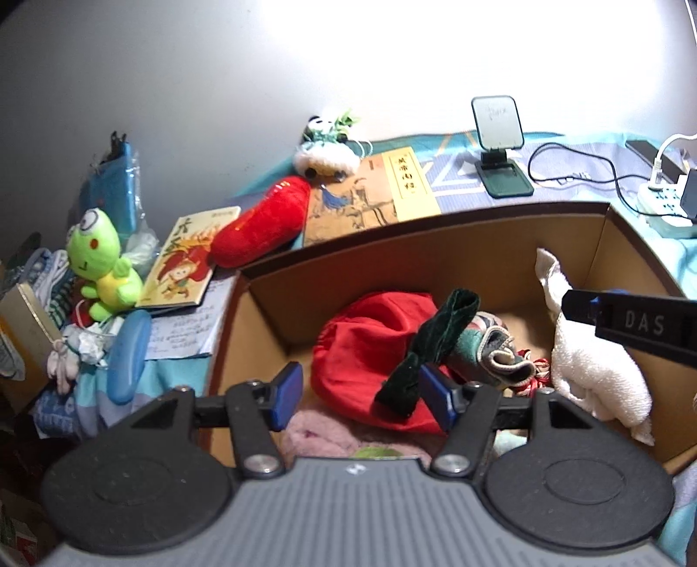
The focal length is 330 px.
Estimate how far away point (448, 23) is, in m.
0.361
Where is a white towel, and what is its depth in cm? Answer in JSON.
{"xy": [593, 367], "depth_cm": 18.6}
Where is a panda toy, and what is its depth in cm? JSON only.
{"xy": [325, 148], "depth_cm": 46.5}
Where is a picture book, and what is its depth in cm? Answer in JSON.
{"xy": [187, 257], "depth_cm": 47.0}
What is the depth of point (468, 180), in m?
0.452
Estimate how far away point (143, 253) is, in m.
0.502
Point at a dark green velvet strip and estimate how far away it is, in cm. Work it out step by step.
Pixel: (436, 345)
Edges: (412, 338), (444, 360)
Apparent size = √((444 - 412)² + (360 - 338)²) = 39 px
Physical size ≈ 2.7 cm
Distance from the camera = focal length × physical size / apparent size = 330 × 2.7 / 39 = 22.8 cm
